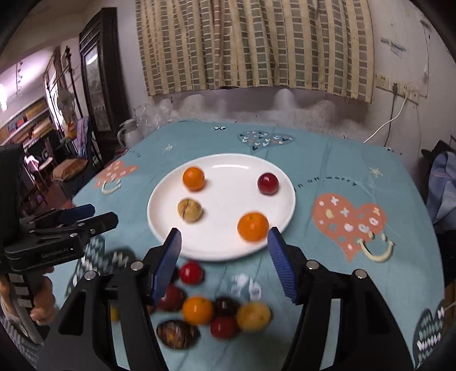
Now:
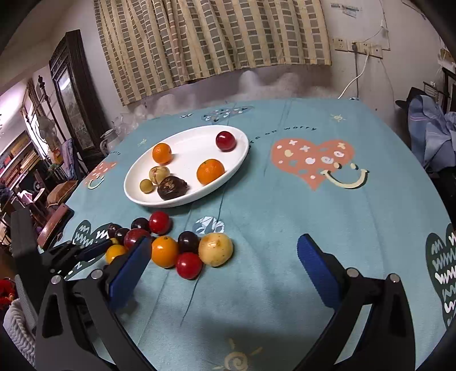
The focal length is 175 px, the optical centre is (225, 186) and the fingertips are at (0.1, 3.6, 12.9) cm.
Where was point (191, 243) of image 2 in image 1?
[228, 309]
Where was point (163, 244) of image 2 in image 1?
[199, 305]
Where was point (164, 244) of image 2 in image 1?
[201, 305]
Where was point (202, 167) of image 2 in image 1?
[246, 220]
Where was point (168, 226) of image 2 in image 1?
[200, 278]
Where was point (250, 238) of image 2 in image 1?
[285, 306]
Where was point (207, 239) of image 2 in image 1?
[248, 311]
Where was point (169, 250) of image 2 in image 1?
[204, 312]
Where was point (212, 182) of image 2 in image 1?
[257, 243]
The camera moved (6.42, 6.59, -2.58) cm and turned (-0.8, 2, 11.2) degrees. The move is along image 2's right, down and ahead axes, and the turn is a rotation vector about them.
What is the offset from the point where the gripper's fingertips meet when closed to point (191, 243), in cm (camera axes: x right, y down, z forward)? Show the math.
Same point in image 1: (228, 309)
Lens distortion: too large to triangulate
Depth by eye ~ 18.8 cm
Right of the camera ~ -3.9 cm
Down from the camera ~ 6.5 cm
From the fingertips = (right, down, depth) - fingertips = (-3.9, 6.5, 18.8) - (0.1, 3.6, 12.9) = (-4.0, 2.9, 5.9) cm
Would closing now pinch that exact spot? no
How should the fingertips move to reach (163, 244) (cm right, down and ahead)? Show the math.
Same point in image 1: (199, 305)
Lens distortion: too large to triangulate
Depth by eye ~ 18.3 cm
Right of the camera ~ -7.1 cm
Down from the camera ~ 6.6 cm
From the fingertips = (right, down, depth) - fingertips = (-7.1, 6.6, 18.3) - (0.1, 3.6, 12.9) = (-7.2, 3.0, 5.4) cm
Would closing now pinch that exact spot? no
